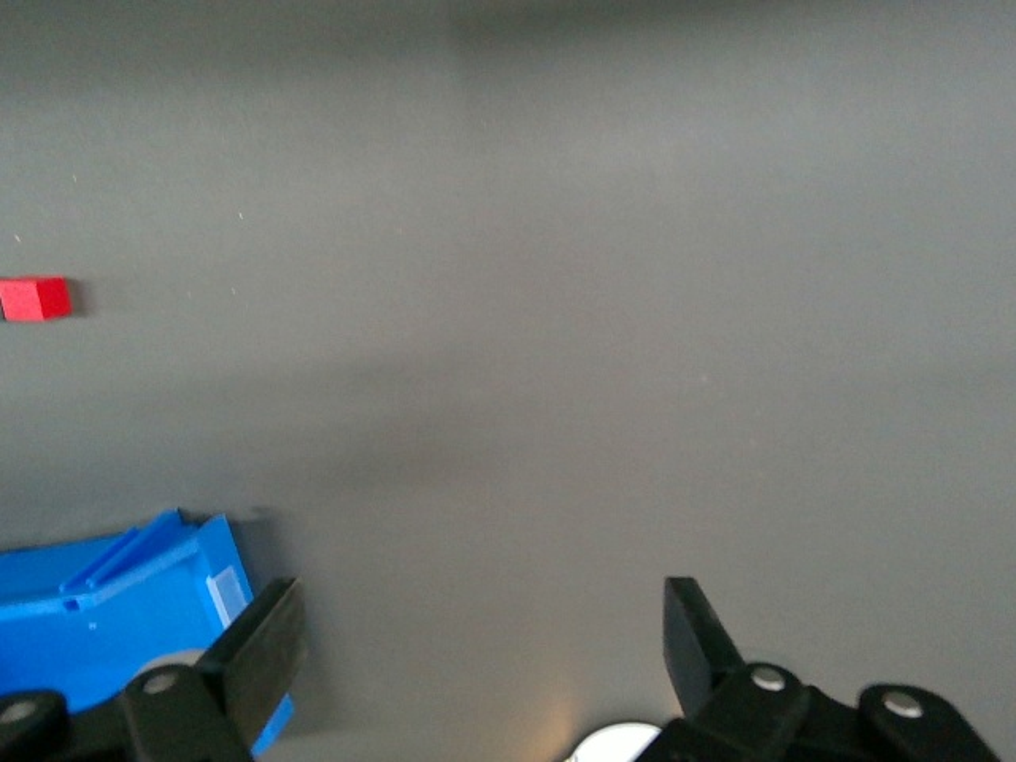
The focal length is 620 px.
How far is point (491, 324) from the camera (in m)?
0.581
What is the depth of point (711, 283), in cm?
56.6
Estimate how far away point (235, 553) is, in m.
0.623
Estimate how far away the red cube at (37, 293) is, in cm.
56.4
